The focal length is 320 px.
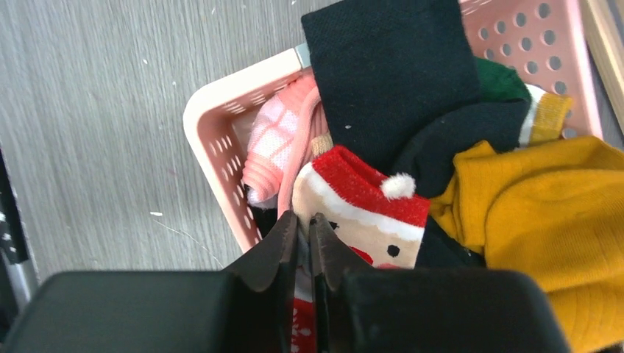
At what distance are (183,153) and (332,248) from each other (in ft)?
0.58

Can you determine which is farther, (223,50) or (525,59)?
(223,50)

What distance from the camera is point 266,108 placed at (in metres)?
0.18

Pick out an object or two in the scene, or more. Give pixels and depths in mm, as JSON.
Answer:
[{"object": "red Santa-face sock", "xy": [360, 198], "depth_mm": 143}, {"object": "pink basket", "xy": [213, 124], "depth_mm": 177}]

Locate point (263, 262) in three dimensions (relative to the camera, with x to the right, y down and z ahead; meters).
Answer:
(-0.012, 0.022, 0.085)

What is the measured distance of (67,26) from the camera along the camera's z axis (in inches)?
8.31

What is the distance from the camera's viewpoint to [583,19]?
241mm

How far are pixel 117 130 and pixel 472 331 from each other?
0.26 m

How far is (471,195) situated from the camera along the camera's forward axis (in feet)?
0.57

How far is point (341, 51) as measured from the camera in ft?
0.48

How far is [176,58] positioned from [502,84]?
8.22 inches

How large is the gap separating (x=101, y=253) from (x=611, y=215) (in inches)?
12.64

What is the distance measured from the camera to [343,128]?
155 millimetres

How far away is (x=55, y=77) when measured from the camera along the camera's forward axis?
8.52 inches

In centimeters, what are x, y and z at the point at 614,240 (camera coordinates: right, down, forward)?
(14.3, 2.8, 14.7)

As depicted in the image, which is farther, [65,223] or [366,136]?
[65,223]

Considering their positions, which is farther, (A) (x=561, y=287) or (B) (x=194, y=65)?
(B) (x=194, y=65)

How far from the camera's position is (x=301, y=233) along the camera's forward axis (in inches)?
5.26
